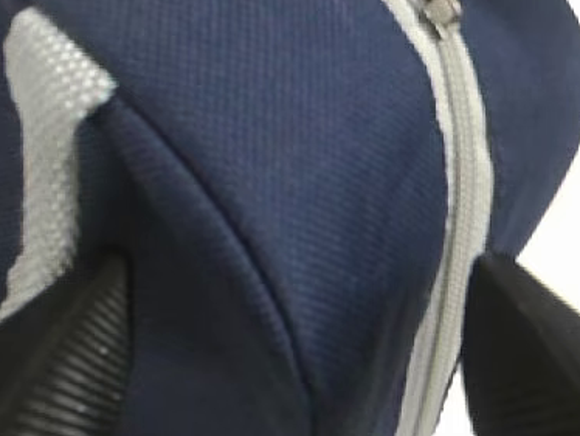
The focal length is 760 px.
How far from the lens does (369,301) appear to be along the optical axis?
0.370 feet

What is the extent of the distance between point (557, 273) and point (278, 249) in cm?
35.0

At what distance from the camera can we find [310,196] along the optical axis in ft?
0.35

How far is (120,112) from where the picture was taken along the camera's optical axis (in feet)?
0.33

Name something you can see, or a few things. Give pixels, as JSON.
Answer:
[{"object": "grey handle strap", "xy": [44, 146]}]

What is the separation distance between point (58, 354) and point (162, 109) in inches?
1.30

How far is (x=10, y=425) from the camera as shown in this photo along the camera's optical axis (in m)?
0.07

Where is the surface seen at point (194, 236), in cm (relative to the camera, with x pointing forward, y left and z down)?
(10.1, 1.3, 0.2)

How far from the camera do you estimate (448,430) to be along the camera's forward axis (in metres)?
0.36

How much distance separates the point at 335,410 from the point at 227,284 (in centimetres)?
2.5

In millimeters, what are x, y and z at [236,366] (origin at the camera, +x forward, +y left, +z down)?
(113, 8, 21)

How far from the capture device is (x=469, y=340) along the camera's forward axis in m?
0.12

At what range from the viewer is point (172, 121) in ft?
0.33

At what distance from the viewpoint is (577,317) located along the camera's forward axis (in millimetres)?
99
